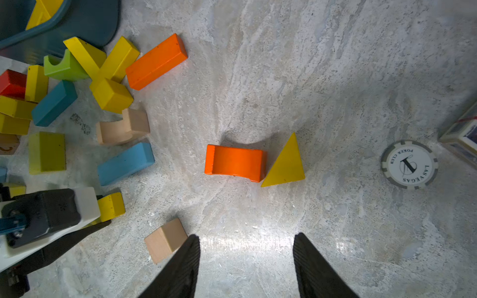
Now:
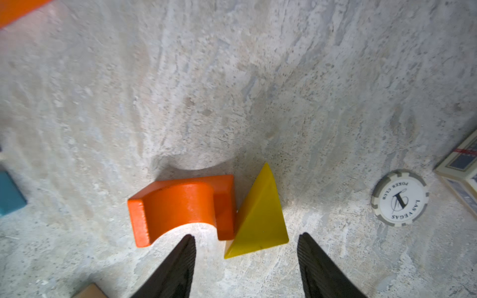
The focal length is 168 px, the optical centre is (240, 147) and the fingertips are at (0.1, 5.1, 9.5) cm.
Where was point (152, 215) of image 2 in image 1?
[217, 157]
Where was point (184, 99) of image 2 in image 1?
[242, 99]
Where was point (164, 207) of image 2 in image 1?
[226, 156]
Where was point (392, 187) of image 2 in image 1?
[398, 153]
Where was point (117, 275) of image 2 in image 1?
[192, 213]
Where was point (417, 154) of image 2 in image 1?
[419, 127]
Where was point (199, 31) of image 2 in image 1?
[253, 63]
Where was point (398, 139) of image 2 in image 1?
[397, 116]
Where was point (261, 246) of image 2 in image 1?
[285, 179]
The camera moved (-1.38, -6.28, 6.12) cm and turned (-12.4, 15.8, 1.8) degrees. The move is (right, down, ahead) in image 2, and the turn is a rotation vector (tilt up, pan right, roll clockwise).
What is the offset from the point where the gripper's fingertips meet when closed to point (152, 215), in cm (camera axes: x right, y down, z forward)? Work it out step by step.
Same point in image 1: (217, 157)
Lens distortion: small
With the camera's turn undone = (217, 157) rotated by (12.4, -15.8, -1.8) degrees = (166, 121)
Disparity in y = 121 - 215 = -94 px
Pixels from centre = 121 - 147 = -26 px
Depth = (focal length * move down - pixels from centre * move ahead) / disparity = (168 * (-6.28) - (-26) * 6.12) / (-94) = (-1055.04 - (-159.12)) / (-94) = -895.92 / (-94) = 9.5 cm
Right of the camera ≈ -5.1 cm
Down from the camera ≈ 3.6 cm
Offset = (right, down, depth) - fingertips = (-5.1, 3.6, 9.5) - (0.1, 5.1, 9.5) = (-5.2, -1.5, 0.0) cm
Is that point where the fingertips would close? no
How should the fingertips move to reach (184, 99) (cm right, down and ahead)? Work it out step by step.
Same point in image 1: (242, 99)
Lens distortion: small
With the camera's turn undone = (242, 99) rotated by (12.4, -15.8, -1.8) degrees = (190, 54)
Disparity in y = 54 - 99 = -45 px
Pixels from centre = 54 - 147 = -93 px
Depth = (focal length * move down - pixels from centre * move ahead) / disparity = (168 * (-6.28) - (-93) * 6.12) / (-45) = (-1055.04 - (-569.16)) / (-45) = -485.88 / (-45) = 10.8 cm
Right of the camera ≈ -3.7 cm
Down from the camera ≈ -2.9 cm
Offset = (right, down, depth) - fingertips = (-3.7, -2.9, 10.8) - (0.1, 5.1, 9.5) = (-3.8, -8.0, 1.3) cm
Is that point where the fingertips would close? no
